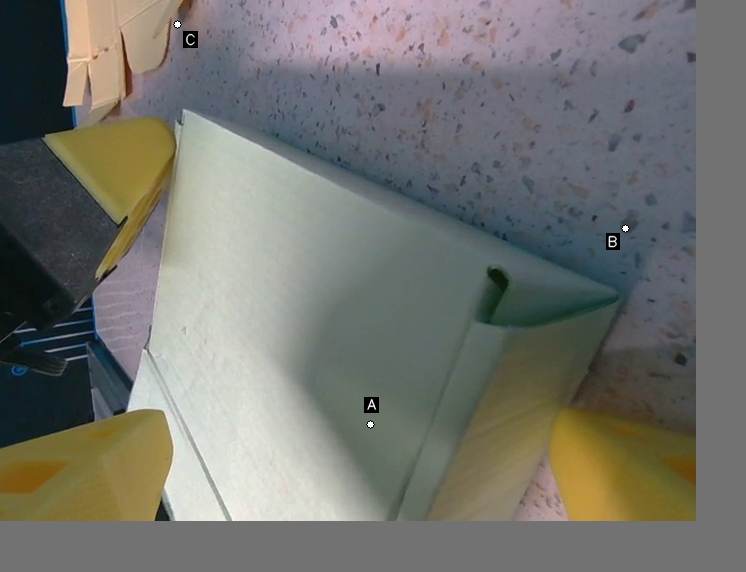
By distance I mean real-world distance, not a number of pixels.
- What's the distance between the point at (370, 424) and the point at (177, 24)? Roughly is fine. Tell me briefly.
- Straight line: 11 inches.
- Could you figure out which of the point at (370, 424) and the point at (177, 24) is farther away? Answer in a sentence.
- The point at (177, 24) is the farther one.
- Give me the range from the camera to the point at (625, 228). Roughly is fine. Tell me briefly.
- Around 3 inches.
